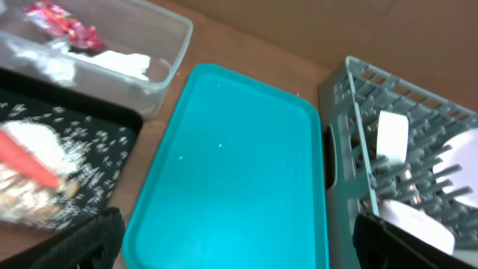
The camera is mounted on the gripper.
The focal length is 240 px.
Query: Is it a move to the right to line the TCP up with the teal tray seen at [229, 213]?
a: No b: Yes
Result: a
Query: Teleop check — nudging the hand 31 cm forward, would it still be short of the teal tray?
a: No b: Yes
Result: a
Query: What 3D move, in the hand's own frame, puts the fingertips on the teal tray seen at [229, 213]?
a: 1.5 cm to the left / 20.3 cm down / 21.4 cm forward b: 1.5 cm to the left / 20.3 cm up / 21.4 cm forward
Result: a
